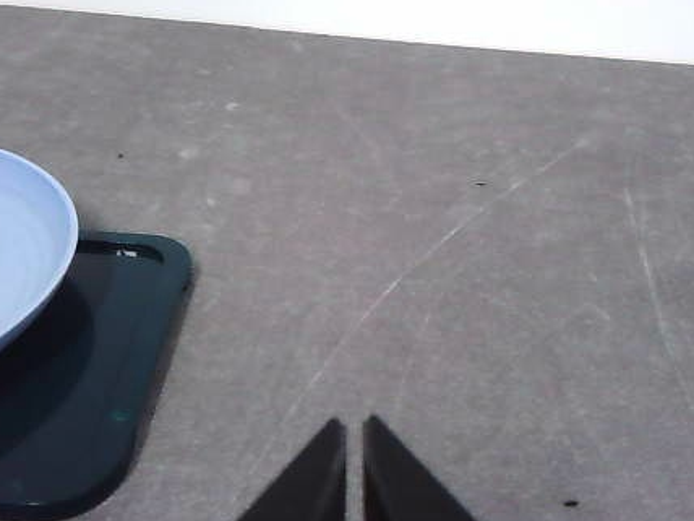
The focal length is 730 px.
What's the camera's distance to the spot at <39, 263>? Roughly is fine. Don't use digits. three hundred twenty-five millimetres
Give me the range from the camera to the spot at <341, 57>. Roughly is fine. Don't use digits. six hundred forty-three millimetres
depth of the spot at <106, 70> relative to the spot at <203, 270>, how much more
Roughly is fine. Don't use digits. two hundred eight millimetres
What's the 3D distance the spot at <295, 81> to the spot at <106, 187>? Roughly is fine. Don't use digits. two hundred eighteen millimetres
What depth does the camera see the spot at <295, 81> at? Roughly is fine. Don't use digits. five hundred eighty-three millimetres
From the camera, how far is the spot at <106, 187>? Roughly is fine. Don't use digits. four hundred sixteen millimetres
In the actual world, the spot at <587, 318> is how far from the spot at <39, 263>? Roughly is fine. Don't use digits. two hundred fifty-three millimetres
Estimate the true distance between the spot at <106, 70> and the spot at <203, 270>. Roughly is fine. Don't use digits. two hundred eighty-one millimetres
